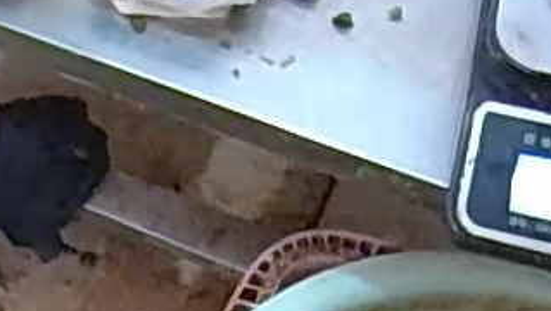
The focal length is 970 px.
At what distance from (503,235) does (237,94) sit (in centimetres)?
14.4

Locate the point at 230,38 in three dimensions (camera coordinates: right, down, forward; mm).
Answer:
(-23, -60, 502)

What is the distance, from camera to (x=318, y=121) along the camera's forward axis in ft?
1.578

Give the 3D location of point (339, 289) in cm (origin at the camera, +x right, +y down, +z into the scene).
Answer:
(3.5, 7.5, 55.6)

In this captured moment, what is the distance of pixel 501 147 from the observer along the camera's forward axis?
0.439 m

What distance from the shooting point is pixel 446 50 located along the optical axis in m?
0.498

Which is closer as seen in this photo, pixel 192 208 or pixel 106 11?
pixel 106 11

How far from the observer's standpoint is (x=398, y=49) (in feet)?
1.649

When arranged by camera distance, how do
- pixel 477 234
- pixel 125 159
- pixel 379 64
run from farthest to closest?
pixel 125 159, pixel 379 64, pixel 477 234

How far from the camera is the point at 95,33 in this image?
50.1 centimetres

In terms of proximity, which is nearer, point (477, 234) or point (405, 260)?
point (477, 234)

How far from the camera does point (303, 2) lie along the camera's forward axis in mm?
513

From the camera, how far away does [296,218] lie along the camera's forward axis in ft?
3.096

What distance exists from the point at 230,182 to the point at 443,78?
494 mm

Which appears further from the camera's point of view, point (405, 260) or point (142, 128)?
point (142, 128)

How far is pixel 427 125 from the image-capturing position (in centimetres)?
48.0

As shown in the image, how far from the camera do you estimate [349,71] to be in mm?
496

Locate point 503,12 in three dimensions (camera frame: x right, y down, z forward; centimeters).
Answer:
(10.3, -6.5, 44.5)

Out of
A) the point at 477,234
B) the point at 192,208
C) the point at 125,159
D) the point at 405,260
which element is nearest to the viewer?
the point at 477,234

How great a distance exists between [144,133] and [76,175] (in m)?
0.282

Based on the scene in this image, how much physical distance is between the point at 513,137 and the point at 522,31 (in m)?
0.047

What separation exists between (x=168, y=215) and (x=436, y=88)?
0.275 metres

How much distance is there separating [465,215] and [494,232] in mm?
15
